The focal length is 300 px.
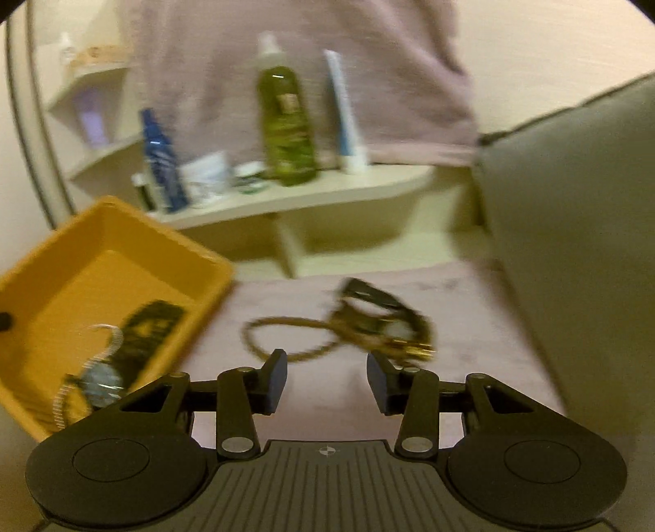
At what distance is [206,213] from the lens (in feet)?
1.072

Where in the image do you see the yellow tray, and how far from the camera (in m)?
(123,262), 0.332 m

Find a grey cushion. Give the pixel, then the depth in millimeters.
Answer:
(573, 246), 148 millimeters

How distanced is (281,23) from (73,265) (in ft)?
1.214

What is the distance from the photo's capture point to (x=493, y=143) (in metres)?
0.267

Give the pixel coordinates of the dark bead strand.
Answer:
[150,327]

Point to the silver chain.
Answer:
(118, 339)

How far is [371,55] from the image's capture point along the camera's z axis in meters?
0.258

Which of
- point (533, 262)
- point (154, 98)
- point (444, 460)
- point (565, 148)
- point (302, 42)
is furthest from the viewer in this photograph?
point (154, 98)

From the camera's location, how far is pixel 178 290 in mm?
348

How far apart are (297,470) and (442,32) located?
37.0cm

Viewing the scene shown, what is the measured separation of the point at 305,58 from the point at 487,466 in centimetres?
36.7

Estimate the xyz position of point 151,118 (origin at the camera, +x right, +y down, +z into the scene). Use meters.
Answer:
(-0.225, -0.213, 0.309)

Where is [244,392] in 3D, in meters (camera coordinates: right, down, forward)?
(-0.022, 0.030, 0.078)

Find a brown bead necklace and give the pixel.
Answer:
(287, 340)

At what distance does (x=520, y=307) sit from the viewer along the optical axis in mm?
227

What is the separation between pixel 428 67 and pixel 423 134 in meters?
0.080

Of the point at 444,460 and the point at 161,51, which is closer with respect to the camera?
the point at 444,460

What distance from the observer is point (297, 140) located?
295 millimetres

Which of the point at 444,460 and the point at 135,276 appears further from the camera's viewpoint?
the point at 135,276

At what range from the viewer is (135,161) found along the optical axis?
1.311ft

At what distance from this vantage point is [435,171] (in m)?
0.336
